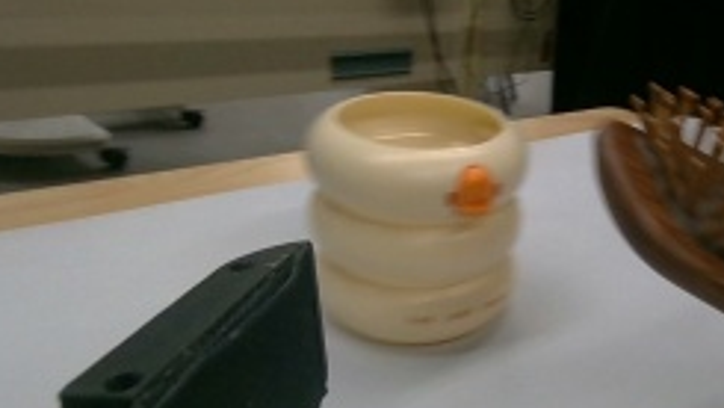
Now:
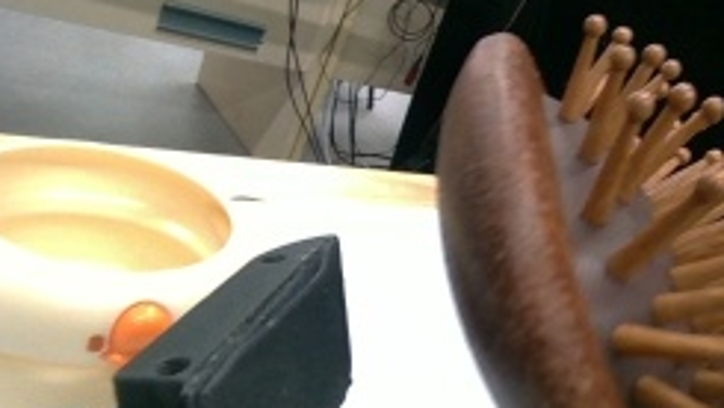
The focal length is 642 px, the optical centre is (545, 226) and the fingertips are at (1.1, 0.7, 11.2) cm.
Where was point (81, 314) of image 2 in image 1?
[438, 180]
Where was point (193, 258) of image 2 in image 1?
[487, 138]
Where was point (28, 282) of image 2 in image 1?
[401, 165]
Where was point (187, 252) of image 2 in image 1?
[482, 137]
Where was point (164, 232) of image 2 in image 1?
[463, 132]
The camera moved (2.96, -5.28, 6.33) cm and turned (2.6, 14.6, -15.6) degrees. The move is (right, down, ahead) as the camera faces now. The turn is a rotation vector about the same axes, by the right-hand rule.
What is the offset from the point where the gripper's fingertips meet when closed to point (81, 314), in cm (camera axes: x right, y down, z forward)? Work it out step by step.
Same point in image 1: (438, 180)
Lens distortion: small
Corrected for the turn = (438, 180) rotated by (-2.6, -14.6, 15.6) degrees = (275, 154)
Disparity in x = 275 − 81 = 194 px
Pixels from centre = 275 − 545 = -270 px
Depth = (focal length × move right − pixels from centre × move ahead) / disparity = (642 × 2.96 − (-270) × 6.33) / 194 = (1900.32 − (-1709.1)) / 194 = 3609.42 / 194 = 18.6 cm
Right of the camera ≈ -13.6 cm
Down from the camera ≈ 2.6 cm
From the fingertips = (right, down, depth) − fingertips = (-13.6, 2.6, 18.6) − (1.1, 0.7, 11.2) = (-14.7, 1.9, 7.4) cm
Would closing now pinch that exact spot? no
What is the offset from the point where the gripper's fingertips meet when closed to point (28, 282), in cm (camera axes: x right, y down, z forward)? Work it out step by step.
Same point in image 1: (401, 165)
Lens distortion: small
Corrected for the turn = (401, 165) rotated by (-2.6, -14.6, 15.6) degrees = (239, 127)
Disparity in x = 239 − 28 = 211 px
Pixels from centre = 239 − 545 = -306 px
Depth = (focal length × move right − pixels from centre × move ahead) / disparity = (642 × 2.96 − (-306) × 6.33) / 211 = (1900.32 − (-1936.98)) / 211 = 3837.3 / 211 = 18.2 cm
Right of the camera ≈ -14.9 cm
Down from the camera ≈ 1.6 cm
From the fingertips = (right, down, depth) − fingertips = (-14.9, 1.6, 18.2) − (1.1, 0.7, 11.2) = (-16.0, 0.9, 7.0) cm
Would closing now pinch that exact spot? no
